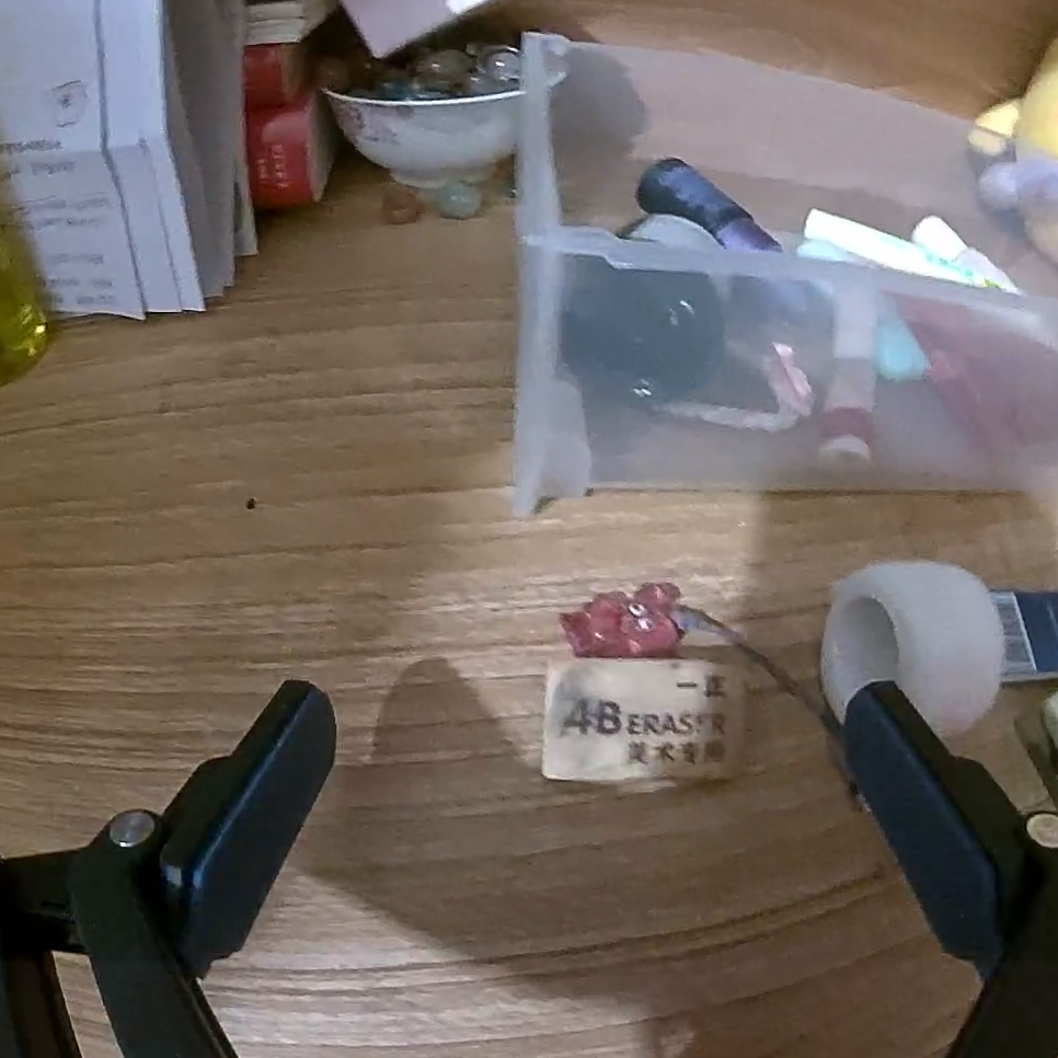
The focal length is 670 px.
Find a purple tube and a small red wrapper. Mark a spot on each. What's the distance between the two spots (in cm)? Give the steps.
Purple tube: pixel (700, 203), depth ~ 22.7 cm
Small red wrapper: pixel (623, 621), depth ~ 14.5 cm
Gap in the image plane ~ 14.0 cm
Depth gap = 22.7 - 14.5 = 8.2 cm
Total distance = sqrt(gap in the image plane**2 + depth gap**2) = sqrt(14.0**2 + 8.2**2) = 16.2 cm
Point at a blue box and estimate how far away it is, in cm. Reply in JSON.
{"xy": [1050, 635], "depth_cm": 15.0}
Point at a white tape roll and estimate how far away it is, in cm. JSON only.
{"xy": [913, 646], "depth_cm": 11.4}
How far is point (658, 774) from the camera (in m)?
0.122
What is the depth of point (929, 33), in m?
0.289
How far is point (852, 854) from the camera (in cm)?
12.1
